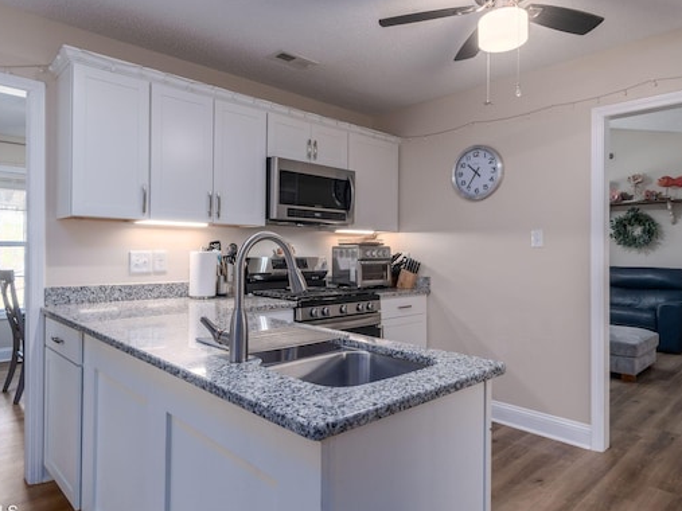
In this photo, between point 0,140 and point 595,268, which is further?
point 0,140

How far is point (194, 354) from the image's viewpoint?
4.14 feet

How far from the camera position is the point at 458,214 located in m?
3.50

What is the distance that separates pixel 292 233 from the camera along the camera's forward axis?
349 cm

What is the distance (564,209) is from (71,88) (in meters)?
2.90

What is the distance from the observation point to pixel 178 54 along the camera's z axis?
2.79 meters

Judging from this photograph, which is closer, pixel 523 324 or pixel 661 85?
pixel 661 85

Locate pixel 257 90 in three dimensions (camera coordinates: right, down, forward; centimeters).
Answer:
(-61, -121, 329)

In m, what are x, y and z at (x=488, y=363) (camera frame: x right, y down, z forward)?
(0.39, 0.29, 1.22)

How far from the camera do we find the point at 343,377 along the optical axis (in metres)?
1.41

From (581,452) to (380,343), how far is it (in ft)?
6.85

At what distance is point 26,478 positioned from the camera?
7.47 ft

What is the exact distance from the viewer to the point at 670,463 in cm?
263

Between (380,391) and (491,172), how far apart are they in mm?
2715

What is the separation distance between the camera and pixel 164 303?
250 centimetres

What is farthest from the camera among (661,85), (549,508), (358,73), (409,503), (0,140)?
(0,140)

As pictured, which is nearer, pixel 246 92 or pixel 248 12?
pixel 248 12

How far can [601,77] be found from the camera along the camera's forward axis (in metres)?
2.81

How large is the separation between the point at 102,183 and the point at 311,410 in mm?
1956

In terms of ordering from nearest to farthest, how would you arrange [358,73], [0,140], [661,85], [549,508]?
1. [549,508]
2. [661,85]
3. [358,73]
4. [0,140]

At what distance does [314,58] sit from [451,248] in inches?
67.4

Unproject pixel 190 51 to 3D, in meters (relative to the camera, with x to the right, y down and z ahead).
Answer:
(-0.93, -1.25, 2.75)

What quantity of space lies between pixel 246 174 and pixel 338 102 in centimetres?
130
